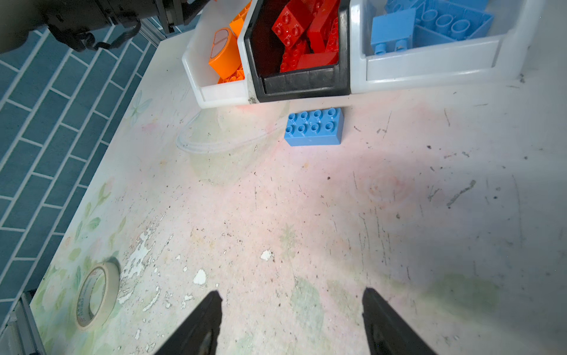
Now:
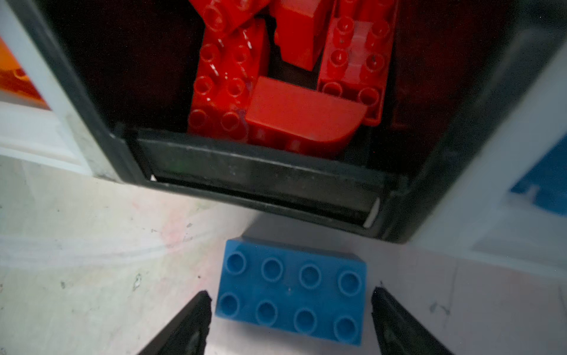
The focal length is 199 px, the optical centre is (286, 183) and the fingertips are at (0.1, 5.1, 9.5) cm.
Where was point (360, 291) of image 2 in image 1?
[335, 113]
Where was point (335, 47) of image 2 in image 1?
[330, 39]
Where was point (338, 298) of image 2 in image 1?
[327, 117]
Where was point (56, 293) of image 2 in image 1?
[227, 158]
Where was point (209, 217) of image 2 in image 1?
[283, 119]
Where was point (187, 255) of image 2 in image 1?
[274, 135]
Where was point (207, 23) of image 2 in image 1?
[285, 44]
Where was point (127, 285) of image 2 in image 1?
[252, 150]
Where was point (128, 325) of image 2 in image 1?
[251, 163]
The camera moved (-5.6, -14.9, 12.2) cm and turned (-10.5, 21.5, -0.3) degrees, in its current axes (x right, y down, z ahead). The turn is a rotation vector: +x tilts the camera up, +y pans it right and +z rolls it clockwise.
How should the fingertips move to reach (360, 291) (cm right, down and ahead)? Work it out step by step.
In image 1: (335, 113)
Lens distortion: small, but non-square pixels can throw off triangulation
Depth by eye ≈ 8.6 cm
Right of the camera ≈ 3.2 cm
Down from the camera ≈ 4.4 cm
Offset = (right, down, depth) − fingertips = (3.2, 4.4, 8.6) − (0.1, 5.1, 9.5) = (3.1, -0.7, -0.9) cm
Would closing now pinch that exact spot? maybe
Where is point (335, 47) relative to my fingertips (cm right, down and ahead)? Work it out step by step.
In image 1: (330, 39)
Lens distortion: small
Corrected for the turn = (330, 39) rotated by (10.5, -21.5, 0.3) degrees = (256, -23)
Disparity in x = 256 − 335 = -79 px
Pixels from centre = 256 − 286 = -30 px
Depth = (focal length × move right − pixels from centre × move ahead) / disparity = (199 × (-5.6) − (-30) × 12.2) / (-79) = (-1114.4 − (-366)) / (-79) = -748.4 / (-79) = 9.5 cm
Right of the camera ≈ 2.3 cm
Down from the camera ≈ -6.1 cm
Offset = (right, down, depth) − fingertips = (2.3, -6.1, 9.5) − (0.1, 5.1, 9.5) = (2.2, -11.2, 0.0) cm
Would closing now pinch that exact spot? no
